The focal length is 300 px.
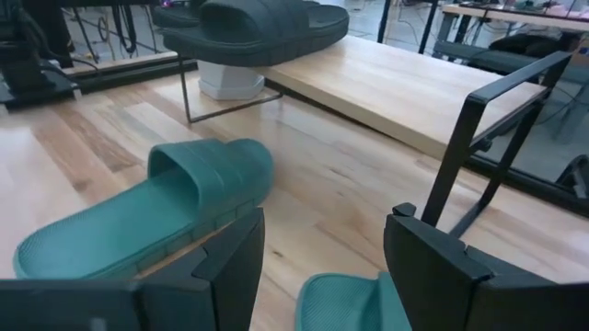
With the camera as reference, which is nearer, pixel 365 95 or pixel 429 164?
pixel 365 95

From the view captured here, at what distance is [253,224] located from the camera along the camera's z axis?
8.8 centimetres

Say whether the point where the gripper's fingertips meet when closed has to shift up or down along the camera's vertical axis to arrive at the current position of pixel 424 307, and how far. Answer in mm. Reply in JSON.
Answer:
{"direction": "down", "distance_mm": 18}

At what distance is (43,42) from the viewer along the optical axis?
502 mm

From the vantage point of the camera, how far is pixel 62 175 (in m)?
0.37

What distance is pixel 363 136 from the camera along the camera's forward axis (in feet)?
1.63

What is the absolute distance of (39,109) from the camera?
508 mm

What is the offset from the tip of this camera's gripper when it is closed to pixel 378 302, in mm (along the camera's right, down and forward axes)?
(45, 72, 92)

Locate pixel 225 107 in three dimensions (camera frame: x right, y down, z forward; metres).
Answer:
(-0.133, -0.114, 0.561)

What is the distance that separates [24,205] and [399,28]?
12.449 feet

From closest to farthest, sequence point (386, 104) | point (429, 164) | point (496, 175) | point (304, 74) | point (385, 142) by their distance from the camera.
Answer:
point (386, 104)
point (304, 74)
point (496, 175)
point (429, 164)
point (385, 142)

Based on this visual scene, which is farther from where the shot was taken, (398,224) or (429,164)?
(429,164)

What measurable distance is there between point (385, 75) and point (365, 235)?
163 millimetres

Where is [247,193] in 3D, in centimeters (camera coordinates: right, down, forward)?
(-5.2, 2.7, 31.7)

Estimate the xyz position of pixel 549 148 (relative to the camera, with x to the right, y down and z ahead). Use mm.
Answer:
(1947, -149, 2268)

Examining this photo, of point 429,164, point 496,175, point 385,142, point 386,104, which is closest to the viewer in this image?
point 386,104

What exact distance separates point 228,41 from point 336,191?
0.686 ft

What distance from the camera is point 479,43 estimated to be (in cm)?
291.7

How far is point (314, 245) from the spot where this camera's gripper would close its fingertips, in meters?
0.20

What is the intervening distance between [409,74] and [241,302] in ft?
0.94

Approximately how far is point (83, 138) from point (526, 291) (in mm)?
534

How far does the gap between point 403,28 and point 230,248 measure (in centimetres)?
388.7

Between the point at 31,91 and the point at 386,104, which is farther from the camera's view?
the point at 31,91

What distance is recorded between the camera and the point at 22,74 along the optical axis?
49.2 cm

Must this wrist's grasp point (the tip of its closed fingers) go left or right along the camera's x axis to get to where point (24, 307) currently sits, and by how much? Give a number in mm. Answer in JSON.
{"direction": "left", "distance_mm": 43}

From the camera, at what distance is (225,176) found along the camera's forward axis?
29.8 centimetres

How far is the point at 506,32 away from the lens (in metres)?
2.87
